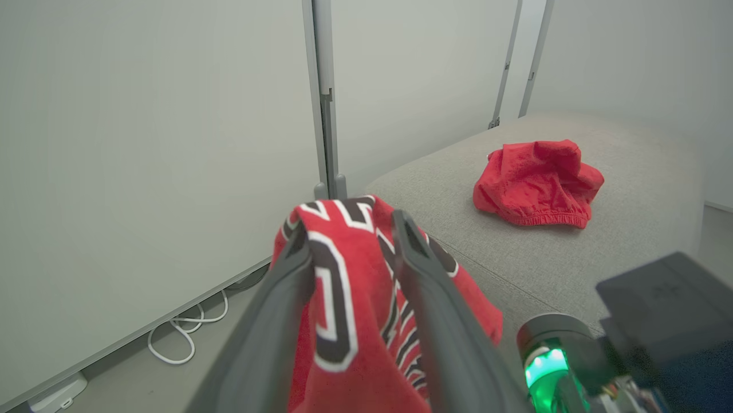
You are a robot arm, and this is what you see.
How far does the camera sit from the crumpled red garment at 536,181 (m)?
0.429 metres.

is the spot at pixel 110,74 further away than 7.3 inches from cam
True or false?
True.

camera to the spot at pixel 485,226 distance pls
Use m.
Approximately 0.447 metres.

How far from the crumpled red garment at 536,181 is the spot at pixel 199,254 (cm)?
approx 70.8 centimetres

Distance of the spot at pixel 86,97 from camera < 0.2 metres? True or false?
False.

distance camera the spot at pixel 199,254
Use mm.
It's 645 millimetres away.

